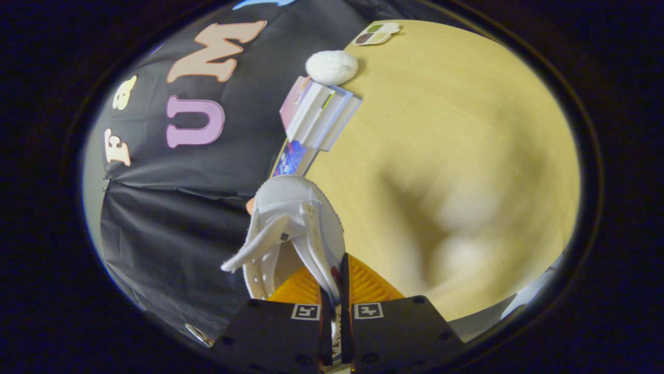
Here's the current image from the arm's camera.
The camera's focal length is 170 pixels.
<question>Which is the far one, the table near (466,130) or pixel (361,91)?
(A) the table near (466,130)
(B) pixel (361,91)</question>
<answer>B</answer>
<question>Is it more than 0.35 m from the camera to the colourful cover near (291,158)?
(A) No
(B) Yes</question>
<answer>B</answer>
